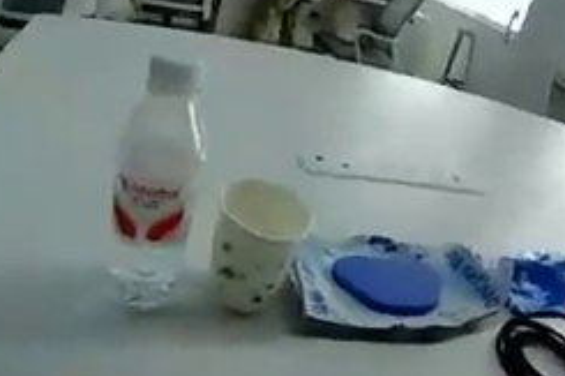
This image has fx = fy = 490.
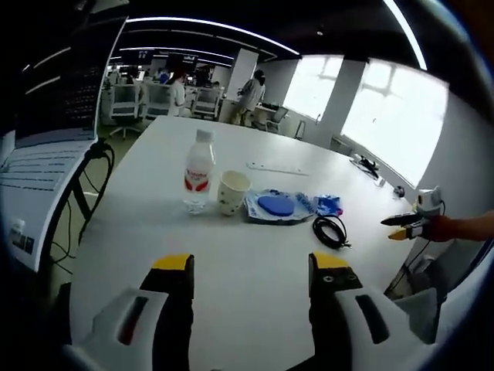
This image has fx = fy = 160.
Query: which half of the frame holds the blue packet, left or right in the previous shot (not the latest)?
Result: right
